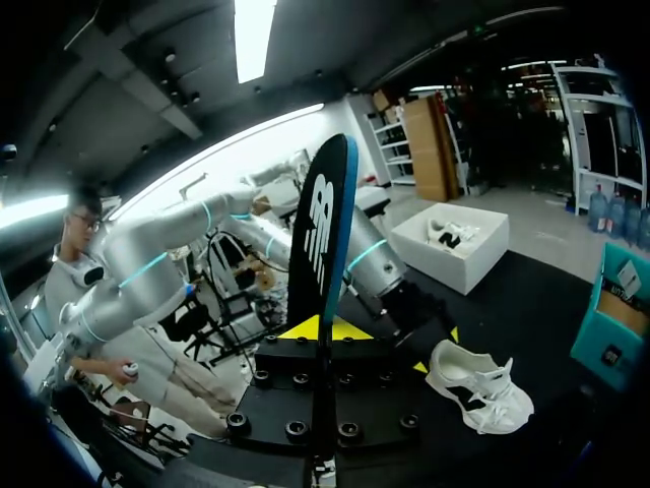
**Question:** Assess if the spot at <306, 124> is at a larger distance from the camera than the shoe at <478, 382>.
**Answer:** Yes.

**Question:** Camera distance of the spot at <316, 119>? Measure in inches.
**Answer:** 170.2 in.

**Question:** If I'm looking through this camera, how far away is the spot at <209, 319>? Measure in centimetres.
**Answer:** 166.2 cm.

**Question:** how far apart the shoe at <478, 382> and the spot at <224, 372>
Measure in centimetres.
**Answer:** 203.3 cm.

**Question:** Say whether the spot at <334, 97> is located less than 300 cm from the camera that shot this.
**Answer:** No.

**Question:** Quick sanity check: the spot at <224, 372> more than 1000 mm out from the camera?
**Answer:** Yes.

